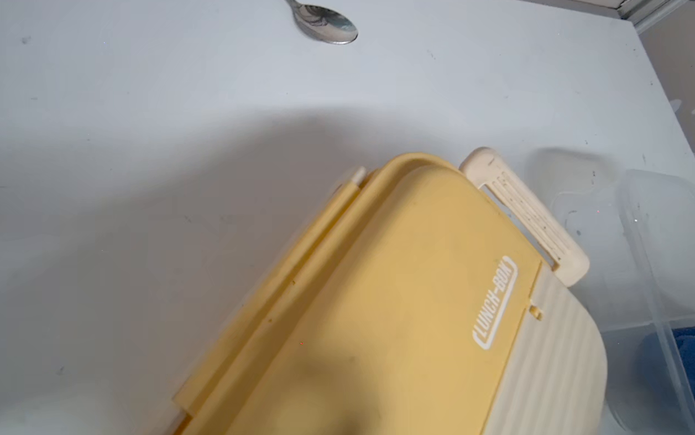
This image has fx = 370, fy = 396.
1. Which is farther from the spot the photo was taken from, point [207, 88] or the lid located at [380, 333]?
Point [207, 88].
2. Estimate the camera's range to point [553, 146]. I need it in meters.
Roughly 0.395 m.
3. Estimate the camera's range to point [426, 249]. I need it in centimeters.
Roughly 14.7 cm.
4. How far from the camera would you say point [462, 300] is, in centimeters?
Roughly 14.6 cm.
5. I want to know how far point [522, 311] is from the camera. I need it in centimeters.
Roughly 16.4 cm.
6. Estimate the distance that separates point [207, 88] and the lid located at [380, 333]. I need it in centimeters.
Roughly 17.5 cm.
